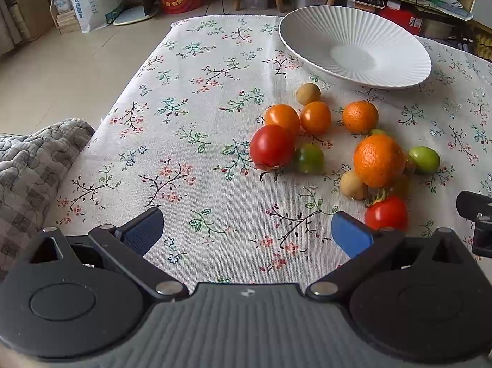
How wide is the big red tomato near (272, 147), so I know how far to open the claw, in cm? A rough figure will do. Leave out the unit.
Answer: 4
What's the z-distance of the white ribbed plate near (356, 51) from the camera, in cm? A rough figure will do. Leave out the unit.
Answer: 33
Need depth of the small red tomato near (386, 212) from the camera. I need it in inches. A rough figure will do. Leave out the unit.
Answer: 7
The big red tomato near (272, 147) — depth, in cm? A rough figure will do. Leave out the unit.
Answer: 21
